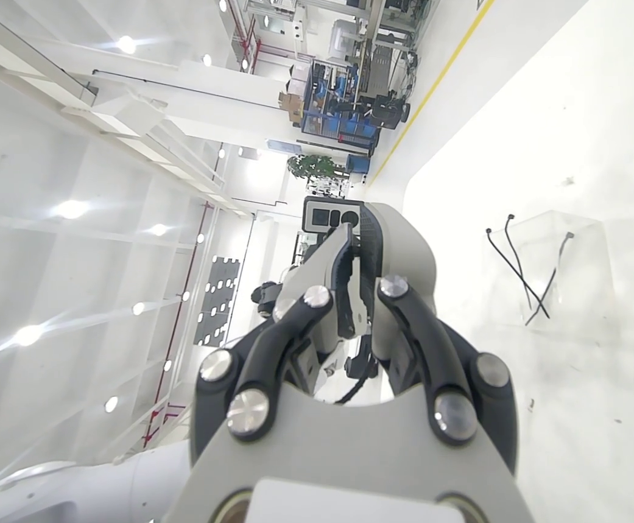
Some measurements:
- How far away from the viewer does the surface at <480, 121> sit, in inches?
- about 14.7 in
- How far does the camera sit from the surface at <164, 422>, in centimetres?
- about 688.6 cm
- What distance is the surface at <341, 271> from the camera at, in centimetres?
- about 10.5 cm
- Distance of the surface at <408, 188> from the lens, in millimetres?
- about 699 mm
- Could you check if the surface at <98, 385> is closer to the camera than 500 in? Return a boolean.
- true
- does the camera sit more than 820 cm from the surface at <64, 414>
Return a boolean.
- false
